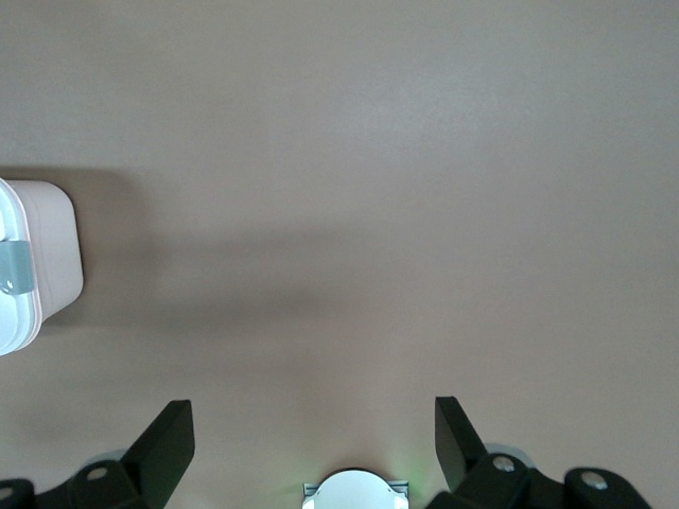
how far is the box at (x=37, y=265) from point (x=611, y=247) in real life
0.804 m

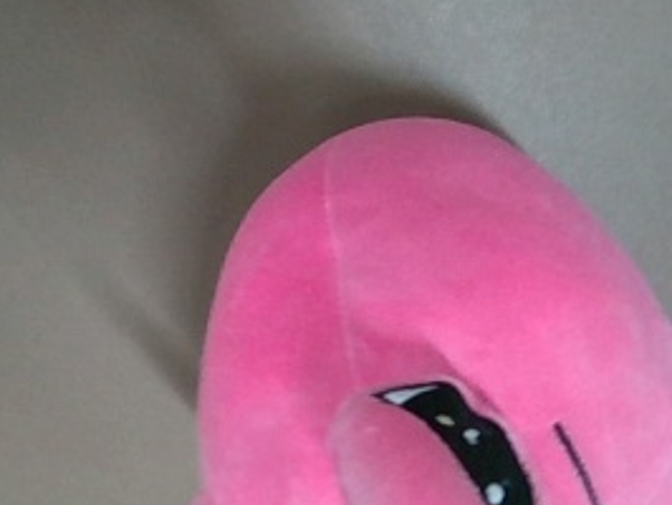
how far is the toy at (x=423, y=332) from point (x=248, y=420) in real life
0.057 m

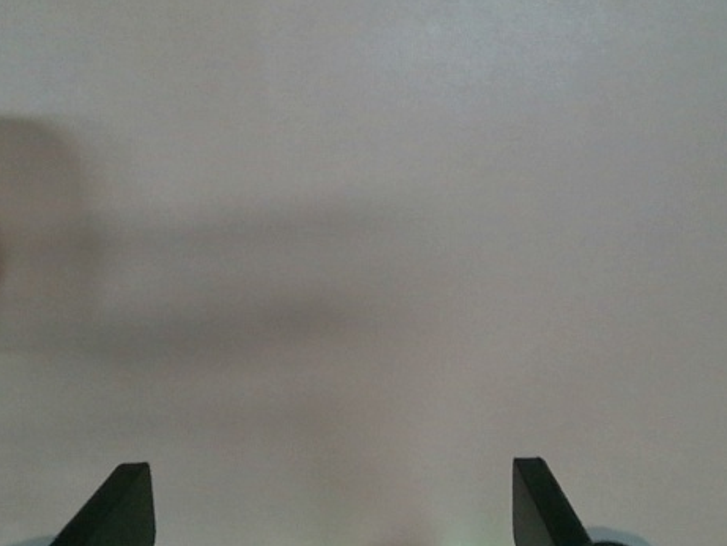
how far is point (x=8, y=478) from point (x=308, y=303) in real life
0.424 m

